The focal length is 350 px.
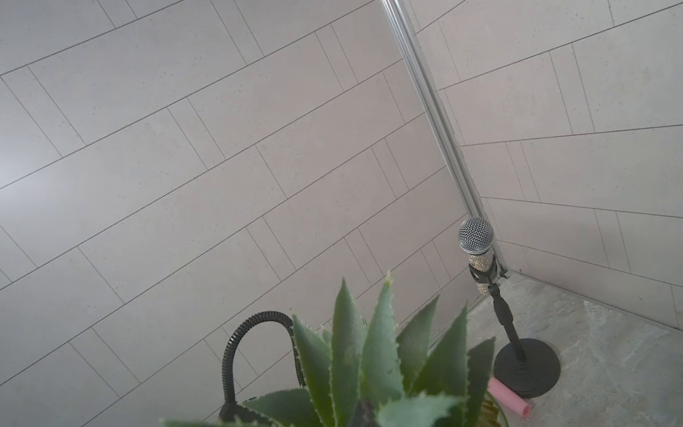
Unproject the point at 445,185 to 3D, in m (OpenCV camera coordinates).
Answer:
(0.260, -0.063, 0.833)

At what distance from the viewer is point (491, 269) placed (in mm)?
537

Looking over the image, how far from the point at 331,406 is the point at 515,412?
0.594 metres

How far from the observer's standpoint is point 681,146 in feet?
1.235

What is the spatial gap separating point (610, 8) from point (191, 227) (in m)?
0.722

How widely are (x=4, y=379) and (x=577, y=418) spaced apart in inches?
36.20

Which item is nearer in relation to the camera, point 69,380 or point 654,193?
point 654,193

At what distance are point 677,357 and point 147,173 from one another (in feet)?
2.984

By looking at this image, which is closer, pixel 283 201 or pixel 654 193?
pixel 654 193

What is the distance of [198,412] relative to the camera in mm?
741

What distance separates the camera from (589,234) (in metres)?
0.574

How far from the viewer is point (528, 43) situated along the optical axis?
0.492 m

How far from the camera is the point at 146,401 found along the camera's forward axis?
713 millimetres

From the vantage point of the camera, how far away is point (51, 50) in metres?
0.615

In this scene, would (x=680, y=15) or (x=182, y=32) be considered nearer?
(x=680, y=15)

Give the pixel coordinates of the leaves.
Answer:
[378, 368]

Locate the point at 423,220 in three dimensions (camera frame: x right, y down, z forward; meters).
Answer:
(0.202, 0.017, 0.829)

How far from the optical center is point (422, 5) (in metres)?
0.657
